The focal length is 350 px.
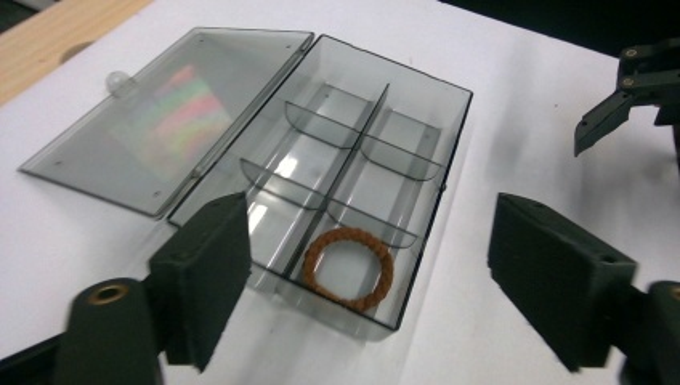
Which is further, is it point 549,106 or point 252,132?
point 549,106

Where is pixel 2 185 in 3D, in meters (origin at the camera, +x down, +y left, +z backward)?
(-0.005, 0.210, -0.215)

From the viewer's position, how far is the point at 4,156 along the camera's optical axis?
226 millimetres

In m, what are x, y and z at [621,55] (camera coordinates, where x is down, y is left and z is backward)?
(-0.088, -0.179, -0.220)

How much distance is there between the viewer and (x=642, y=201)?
27.6 centimetres

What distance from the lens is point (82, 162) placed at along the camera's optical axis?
0.229 metres

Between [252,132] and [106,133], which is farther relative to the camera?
[106,133]

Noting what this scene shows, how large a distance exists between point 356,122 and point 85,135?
195mm

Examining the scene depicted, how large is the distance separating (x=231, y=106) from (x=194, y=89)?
0.035 m

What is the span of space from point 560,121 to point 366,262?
0.766ft

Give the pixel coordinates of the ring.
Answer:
(347, 268)

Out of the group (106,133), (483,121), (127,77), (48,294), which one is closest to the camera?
(48,294)

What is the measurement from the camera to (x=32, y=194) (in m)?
0.215

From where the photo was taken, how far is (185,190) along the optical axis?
0.184m

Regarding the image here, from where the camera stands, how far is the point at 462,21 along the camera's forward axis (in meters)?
0.377

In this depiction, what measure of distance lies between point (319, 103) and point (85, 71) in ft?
0.614

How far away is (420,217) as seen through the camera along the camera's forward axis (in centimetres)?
24.1

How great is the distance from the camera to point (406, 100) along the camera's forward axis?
10.91 inches
